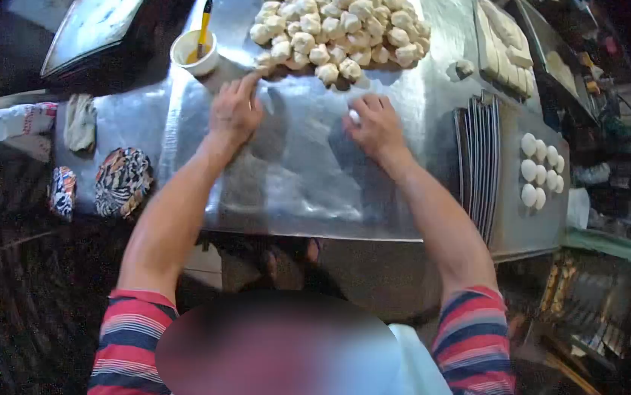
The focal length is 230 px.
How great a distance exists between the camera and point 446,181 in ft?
1.549

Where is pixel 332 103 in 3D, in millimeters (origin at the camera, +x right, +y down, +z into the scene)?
(36, -191, 447)

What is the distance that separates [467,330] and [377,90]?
0.472 m

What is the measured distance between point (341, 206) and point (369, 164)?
104 mm

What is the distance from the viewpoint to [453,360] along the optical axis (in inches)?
6.53

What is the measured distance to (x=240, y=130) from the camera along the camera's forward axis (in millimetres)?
390

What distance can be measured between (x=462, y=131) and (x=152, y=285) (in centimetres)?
66.3

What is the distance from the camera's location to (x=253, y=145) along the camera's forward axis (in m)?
0.446

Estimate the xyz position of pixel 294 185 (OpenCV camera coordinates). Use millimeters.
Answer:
(-41, -24, 449)

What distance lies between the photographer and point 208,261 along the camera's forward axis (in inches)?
50.53

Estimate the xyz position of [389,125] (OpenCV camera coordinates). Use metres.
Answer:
(0.135, -0.131, 0.395)

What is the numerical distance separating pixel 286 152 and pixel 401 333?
1.223ft

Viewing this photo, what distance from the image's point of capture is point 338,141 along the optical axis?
0.457m

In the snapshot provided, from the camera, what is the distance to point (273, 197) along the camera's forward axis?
17.61 inches

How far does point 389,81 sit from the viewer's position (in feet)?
1.540

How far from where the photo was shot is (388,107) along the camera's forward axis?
1.315ft
